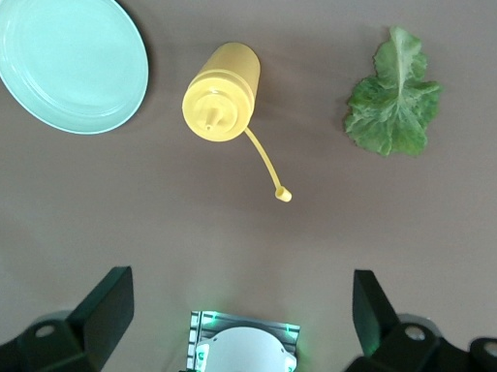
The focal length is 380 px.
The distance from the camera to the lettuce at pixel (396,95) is 47.0 cm.
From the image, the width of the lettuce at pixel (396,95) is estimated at 10.9 cm.
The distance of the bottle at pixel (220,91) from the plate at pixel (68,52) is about 27.7 cm.
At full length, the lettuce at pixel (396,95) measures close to 15.9 cm.
